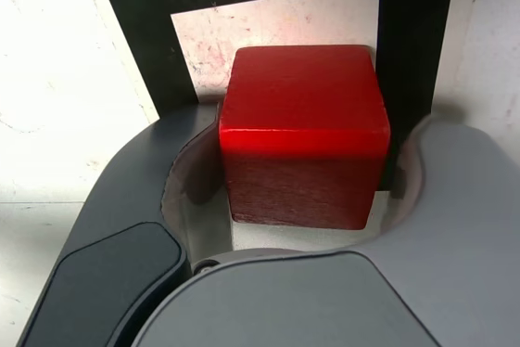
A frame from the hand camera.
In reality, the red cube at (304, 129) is 3.9 cm wide.
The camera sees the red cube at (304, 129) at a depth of 8.5 cm.
